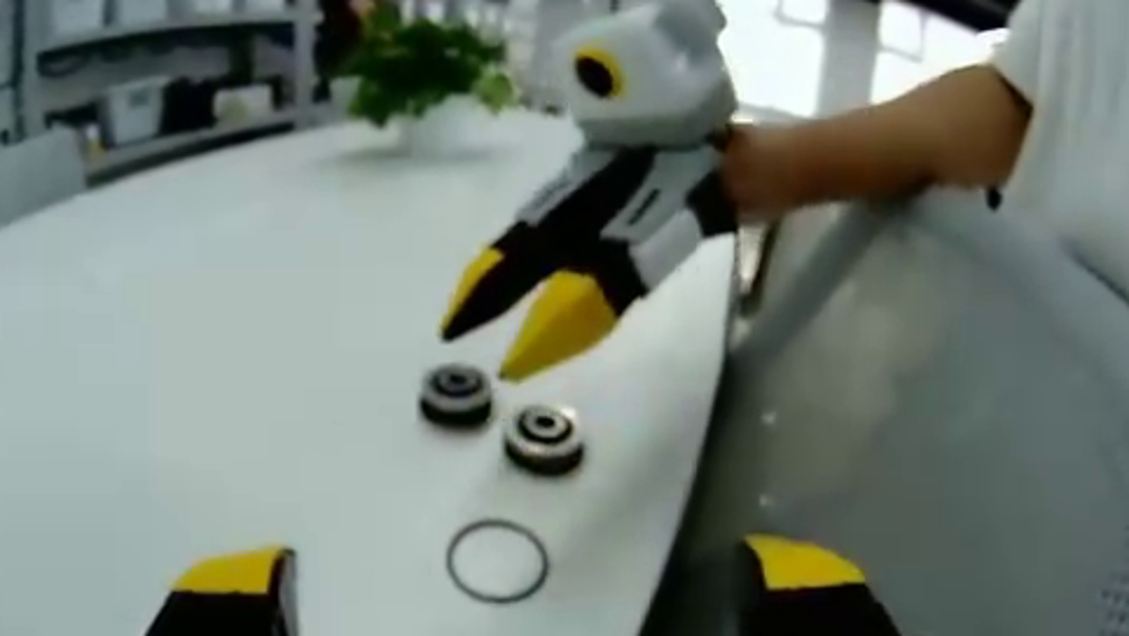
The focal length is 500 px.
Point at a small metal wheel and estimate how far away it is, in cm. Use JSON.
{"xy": [545, 445], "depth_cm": 24.4}
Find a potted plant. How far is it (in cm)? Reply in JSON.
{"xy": [426, 73], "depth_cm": 80.3}
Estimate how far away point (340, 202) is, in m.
0.649
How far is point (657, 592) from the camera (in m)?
0.193
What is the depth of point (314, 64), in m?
2.132
